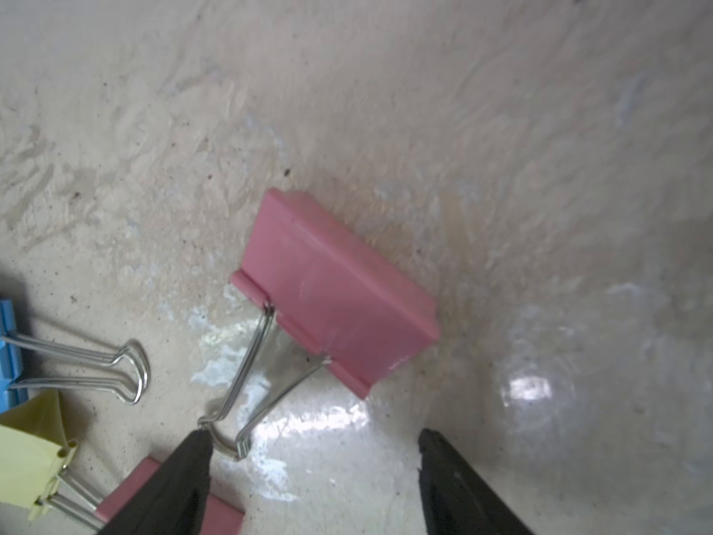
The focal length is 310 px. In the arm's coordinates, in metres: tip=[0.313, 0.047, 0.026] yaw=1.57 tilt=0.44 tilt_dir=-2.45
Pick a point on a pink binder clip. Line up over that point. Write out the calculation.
Pink binder clip: pixel (324, 285)
Going straight down, the gripper lands at: (328, 423)
Error right in the image ≈ 0.004 m
Error up in the image ≈ 0.049 m
Image right, in the arm's axes = (cos(yaw), sin(yaw)) = (cos(1.57), sin(1.57)) = (0.001, 1.000)
Image up, in the arm's axes = (-sin(yaw), cos(yaw)) = (-1.000, 0.001)
Move = error right × image right + error up × image up = 0.004 × (0.001, 1.000) + 0.049 × (-1.000, 0.001) = (-0.049, 0.004) m
Target = tip + move = (0.313, 0.047) + (-0.049, 0.004) = (0.264, 0.051) m
Distance to move = √((-0.049)² + 0.004²) = 0.049 m
Lined up already (within 0.02 m)? 0.049 ≥ 0.02, so no
